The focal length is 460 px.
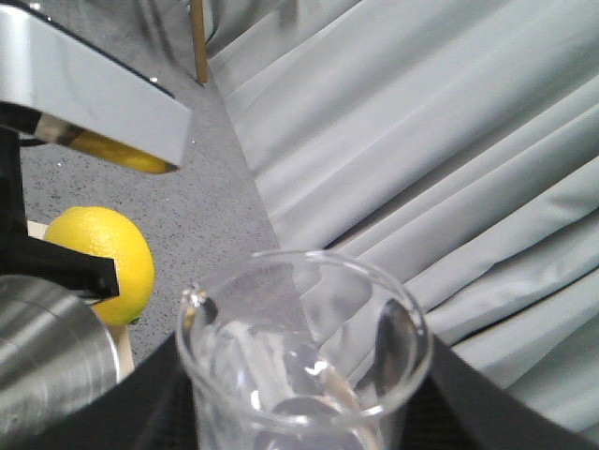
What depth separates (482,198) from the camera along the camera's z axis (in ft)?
1.816

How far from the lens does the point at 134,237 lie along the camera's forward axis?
0.315 meters

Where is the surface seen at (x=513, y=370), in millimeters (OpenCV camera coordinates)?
(226, 167, 497)

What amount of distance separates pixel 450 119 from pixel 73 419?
23.80 inches

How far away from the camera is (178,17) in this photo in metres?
0.927

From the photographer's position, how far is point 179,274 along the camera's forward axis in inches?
18.34

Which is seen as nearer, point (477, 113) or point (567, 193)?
point (567, 193)

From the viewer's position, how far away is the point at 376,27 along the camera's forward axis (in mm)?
705

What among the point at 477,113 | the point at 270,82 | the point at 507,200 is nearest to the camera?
the point at 507,200

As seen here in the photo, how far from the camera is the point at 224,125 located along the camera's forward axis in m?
0.797

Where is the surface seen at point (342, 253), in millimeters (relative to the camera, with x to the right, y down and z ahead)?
(55, 55, 649)

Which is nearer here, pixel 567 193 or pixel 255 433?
pixel 255 433

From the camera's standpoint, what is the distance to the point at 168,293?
0.436 metres

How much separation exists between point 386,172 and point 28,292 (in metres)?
0.558

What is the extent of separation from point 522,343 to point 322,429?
48.3 centimetres

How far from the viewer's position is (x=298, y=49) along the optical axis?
78.1 centimetres

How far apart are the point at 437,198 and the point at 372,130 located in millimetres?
169

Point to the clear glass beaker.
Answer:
(304,347)
